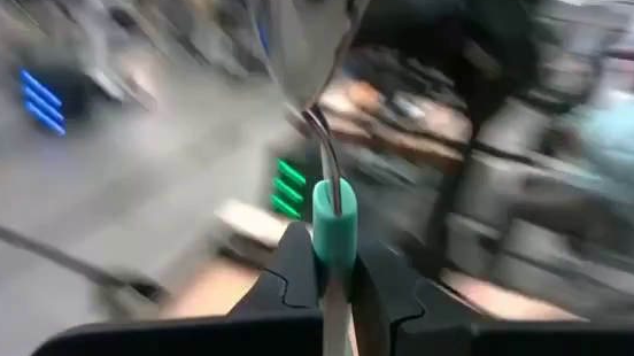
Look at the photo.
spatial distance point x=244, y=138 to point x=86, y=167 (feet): 4.7
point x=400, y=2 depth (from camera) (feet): 0.7
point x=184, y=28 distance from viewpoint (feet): 13.8
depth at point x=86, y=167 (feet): 8.7
